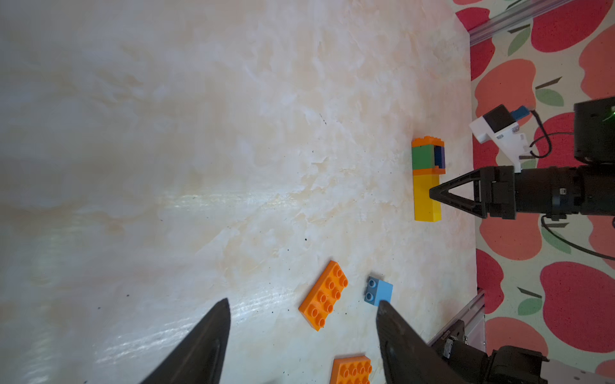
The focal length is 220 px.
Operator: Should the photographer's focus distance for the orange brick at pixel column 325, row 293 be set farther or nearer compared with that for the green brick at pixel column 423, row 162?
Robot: nearer
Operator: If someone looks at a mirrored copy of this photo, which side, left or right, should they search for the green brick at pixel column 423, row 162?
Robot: left
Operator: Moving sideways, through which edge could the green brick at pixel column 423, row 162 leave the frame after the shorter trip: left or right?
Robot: right
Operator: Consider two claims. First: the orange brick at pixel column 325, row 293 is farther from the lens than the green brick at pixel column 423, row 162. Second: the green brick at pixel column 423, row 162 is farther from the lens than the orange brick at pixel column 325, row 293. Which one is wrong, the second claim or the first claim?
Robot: the first claim
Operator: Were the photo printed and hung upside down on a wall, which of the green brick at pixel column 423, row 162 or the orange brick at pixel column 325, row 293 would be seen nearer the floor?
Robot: the green brick
